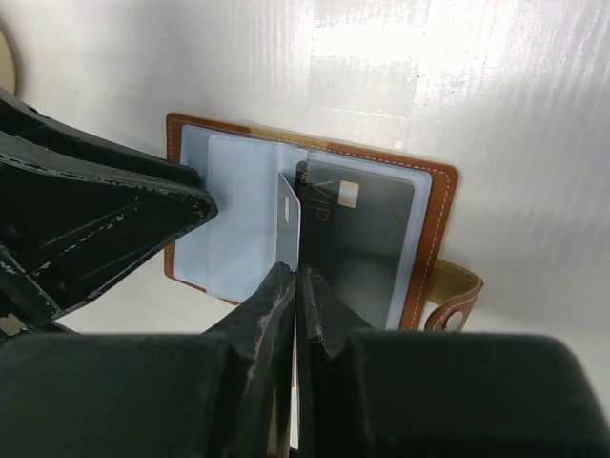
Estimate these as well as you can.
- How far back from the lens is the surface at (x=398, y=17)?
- roughly 14.5 cm
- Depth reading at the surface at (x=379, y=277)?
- roughly 17.6 cm
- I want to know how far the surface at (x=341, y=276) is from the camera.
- roughly 18.2 cm
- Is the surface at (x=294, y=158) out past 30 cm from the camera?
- no
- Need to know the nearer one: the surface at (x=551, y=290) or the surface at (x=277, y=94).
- the surface at (x=551, y=290)
